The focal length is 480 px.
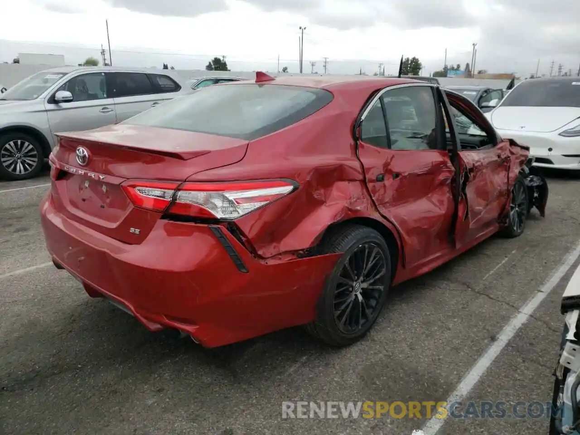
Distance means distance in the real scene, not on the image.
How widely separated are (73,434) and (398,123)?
263cm

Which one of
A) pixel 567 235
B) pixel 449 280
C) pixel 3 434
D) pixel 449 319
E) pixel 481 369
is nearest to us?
pixel 3 434

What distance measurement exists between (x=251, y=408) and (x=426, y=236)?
5.64 ft

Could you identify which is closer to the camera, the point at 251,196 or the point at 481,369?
the point at 251,196

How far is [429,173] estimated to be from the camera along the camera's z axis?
3.40 meters

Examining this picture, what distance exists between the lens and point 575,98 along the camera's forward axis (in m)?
8.79

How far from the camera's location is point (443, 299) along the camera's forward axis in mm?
3680

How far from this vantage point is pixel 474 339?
312cm

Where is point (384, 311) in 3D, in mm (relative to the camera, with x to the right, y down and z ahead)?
(675, 672, 3477)

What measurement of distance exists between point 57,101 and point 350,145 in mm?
6849

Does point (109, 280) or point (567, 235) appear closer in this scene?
point (109, 280)

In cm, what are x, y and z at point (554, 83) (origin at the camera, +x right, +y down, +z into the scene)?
(509, -259, 933)

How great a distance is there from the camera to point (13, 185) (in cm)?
750

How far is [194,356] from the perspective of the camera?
114 inches

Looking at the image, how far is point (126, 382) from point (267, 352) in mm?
816

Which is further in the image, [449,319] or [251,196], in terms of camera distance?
[449,319]

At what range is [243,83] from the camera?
3539 mm

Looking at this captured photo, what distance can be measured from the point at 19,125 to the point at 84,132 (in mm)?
5622

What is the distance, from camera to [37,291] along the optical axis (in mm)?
3736

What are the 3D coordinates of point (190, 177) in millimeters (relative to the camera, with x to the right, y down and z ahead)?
(-459, -186, 2244)

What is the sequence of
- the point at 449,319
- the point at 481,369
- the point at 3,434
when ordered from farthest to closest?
the point at 449,319, the point at 481,369, the point at 3,434

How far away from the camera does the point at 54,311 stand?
342cm

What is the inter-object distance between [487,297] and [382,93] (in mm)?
1777
